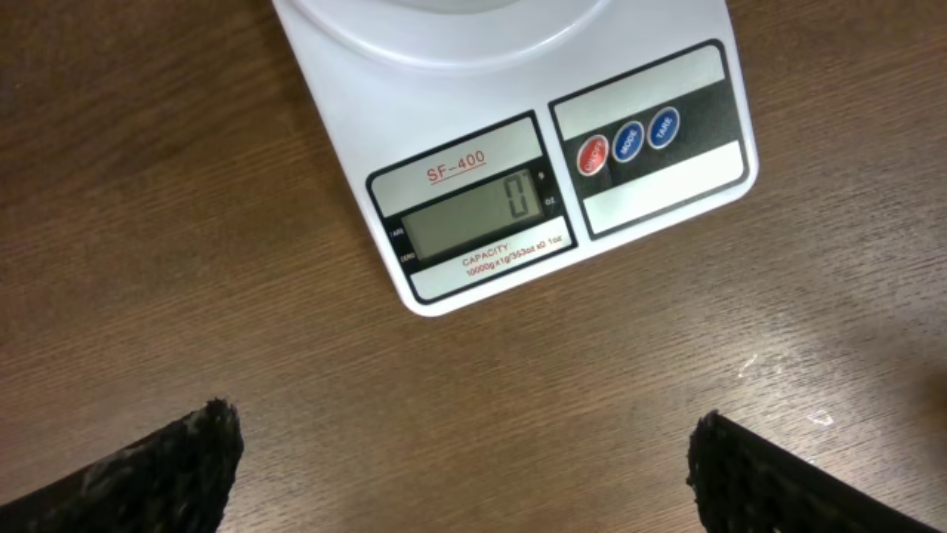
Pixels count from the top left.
In the wrist camera image, what side-to-side and up-down translation aligns the tool tip with the scale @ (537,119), in m? Use signs: + is right and down.
[+0.024, -0.043]

Distance of the scale from the lens, in m?
0.179

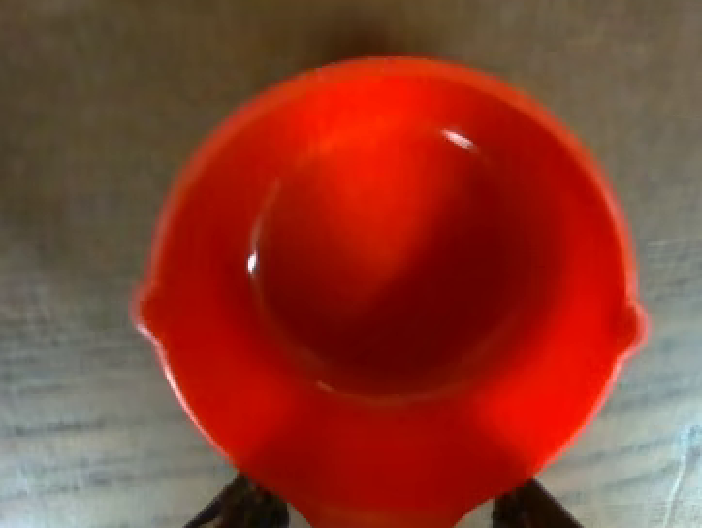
In the wrist camera image, what side-to-side and up-down translation aligns the tool tip with the scoop, in m? Use signs: + is right and down.
[+0.000, -0.020]

Distance of the scoop from the lens, in m?
0.106

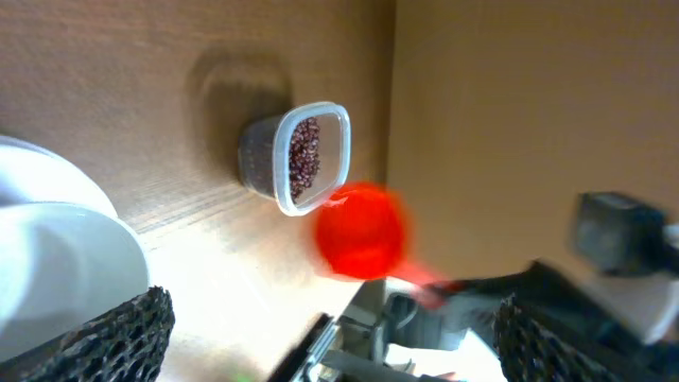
Distance of the container @ (267,134) from the lens, in m?
0.358

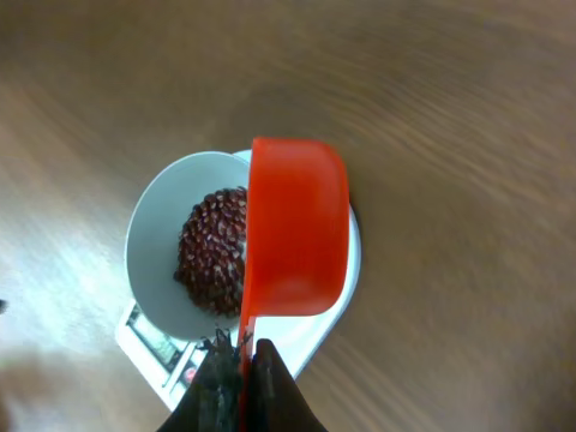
Distance of the white scale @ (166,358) from the lens, in m?
0.321

